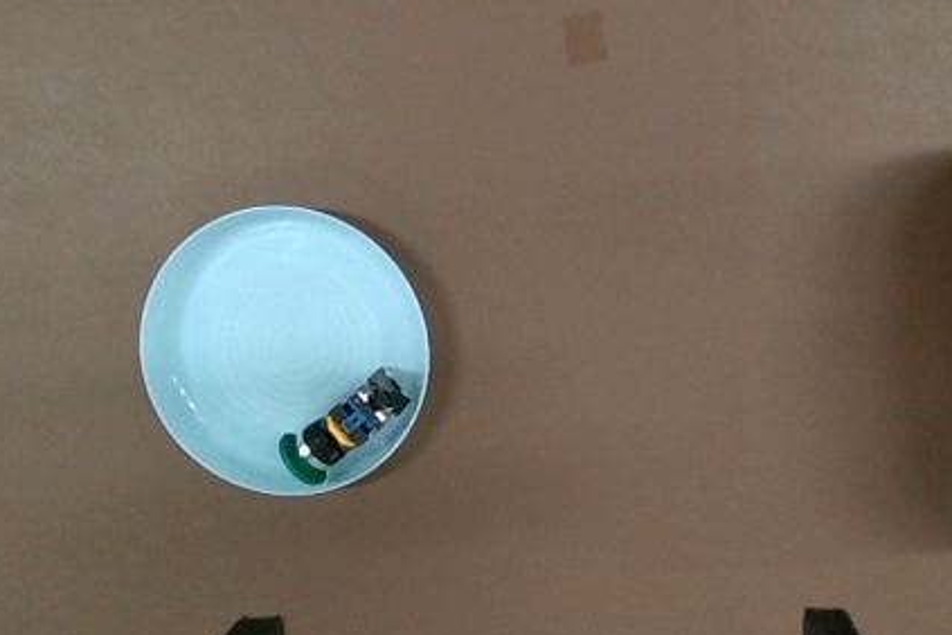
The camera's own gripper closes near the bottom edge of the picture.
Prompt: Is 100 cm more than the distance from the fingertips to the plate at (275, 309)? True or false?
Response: True

